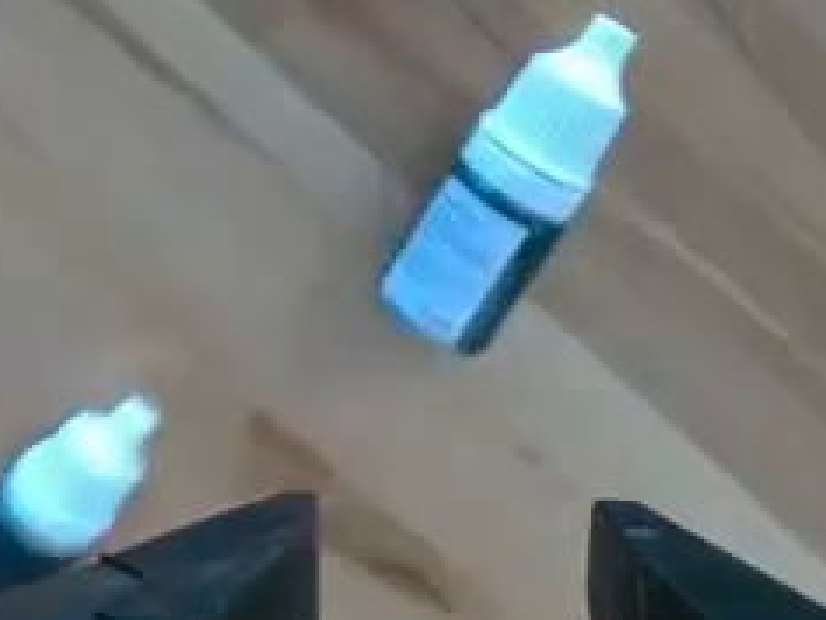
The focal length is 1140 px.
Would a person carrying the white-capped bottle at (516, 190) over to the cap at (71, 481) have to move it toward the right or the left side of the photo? left
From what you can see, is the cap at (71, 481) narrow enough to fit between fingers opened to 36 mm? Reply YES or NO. YES
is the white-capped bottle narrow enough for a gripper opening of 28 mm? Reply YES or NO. YES
